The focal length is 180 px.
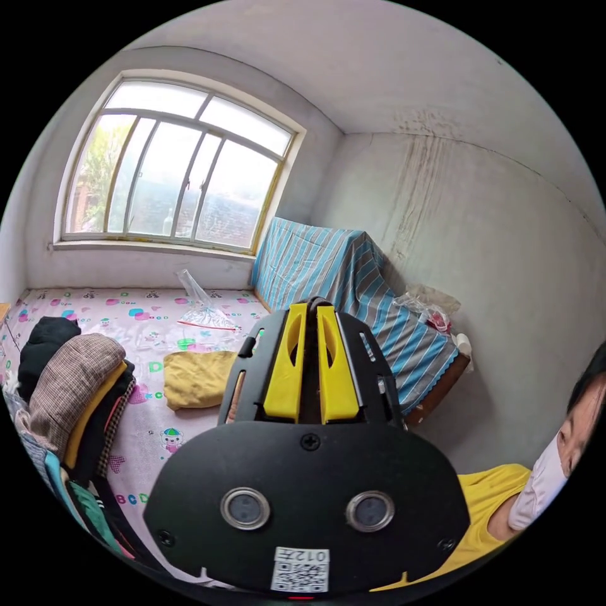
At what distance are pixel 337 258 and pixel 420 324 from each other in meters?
0.814

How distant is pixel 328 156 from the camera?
2.098 metres

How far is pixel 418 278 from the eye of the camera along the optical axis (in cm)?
160.5

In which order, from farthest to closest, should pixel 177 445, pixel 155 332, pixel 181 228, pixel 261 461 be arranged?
pixel 181 228
pixel 155 332
pixel 177 445
pixel 261 461

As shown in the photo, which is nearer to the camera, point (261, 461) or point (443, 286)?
point (261, 461)

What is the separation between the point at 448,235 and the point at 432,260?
1.060 feet

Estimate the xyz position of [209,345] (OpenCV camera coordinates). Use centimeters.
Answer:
(-75.1, 29.5, 126.5)

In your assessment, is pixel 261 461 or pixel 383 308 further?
pixel 383 308

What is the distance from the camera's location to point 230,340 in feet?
4.657

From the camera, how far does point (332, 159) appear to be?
2159 mm

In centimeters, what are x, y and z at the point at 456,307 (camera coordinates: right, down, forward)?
(138.7, -0.3, 127.4)

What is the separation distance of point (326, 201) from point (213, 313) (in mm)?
2121

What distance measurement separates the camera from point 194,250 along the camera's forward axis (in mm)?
1655

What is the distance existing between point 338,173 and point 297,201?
0.760 m

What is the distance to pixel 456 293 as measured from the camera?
4.457ft

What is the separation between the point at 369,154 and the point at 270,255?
194.8cm

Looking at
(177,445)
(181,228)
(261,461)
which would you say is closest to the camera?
(261,461)

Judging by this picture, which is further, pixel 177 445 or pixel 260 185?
pixel 260 185

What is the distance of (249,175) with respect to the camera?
1865mm

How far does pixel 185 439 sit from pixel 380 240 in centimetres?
237.4

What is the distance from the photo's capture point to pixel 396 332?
50.26 inches

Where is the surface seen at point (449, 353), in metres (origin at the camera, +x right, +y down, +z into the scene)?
(1.031, 0.325, 0.992)

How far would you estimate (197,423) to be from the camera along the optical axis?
2.337ft
